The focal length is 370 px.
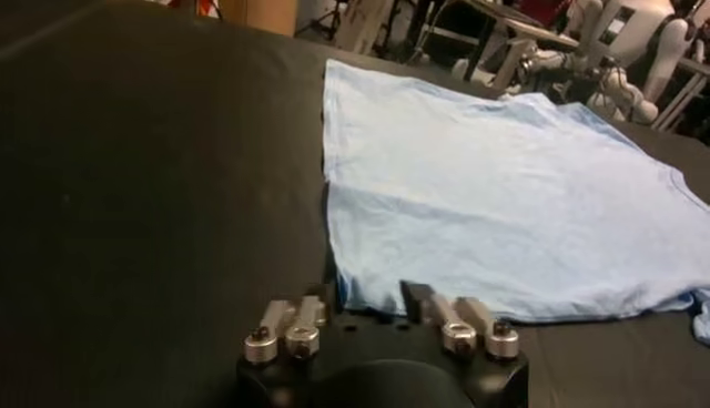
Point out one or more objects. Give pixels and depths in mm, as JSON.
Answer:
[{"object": "T-shirt", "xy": [499, 200], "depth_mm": 379}]

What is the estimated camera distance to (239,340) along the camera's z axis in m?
0.201

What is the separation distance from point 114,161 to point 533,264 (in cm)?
35.1

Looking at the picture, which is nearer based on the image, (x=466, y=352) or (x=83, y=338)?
(x=466, y=352)

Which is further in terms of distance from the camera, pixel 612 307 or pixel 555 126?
pixel 555 126

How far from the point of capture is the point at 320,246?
269 mm

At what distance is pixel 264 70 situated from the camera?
0.474 m

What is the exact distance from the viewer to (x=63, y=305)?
19.0 cm

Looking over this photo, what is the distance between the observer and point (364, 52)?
2.535 meters

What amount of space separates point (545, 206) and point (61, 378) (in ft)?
1.367

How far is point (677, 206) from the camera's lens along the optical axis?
486 millimetres

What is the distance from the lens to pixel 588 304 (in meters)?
0.285

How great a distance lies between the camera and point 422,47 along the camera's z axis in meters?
3.859

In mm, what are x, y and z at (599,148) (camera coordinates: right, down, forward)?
(390, -93, 579)

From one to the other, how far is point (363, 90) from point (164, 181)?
30.7 centimetres

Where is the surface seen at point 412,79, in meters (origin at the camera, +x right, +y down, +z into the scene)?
(0.087, -0.196, 0.562)

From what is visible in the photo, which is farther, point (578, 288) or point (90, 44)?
point (90, 44)

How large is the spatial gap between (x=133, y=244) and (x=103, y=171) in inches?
3.13
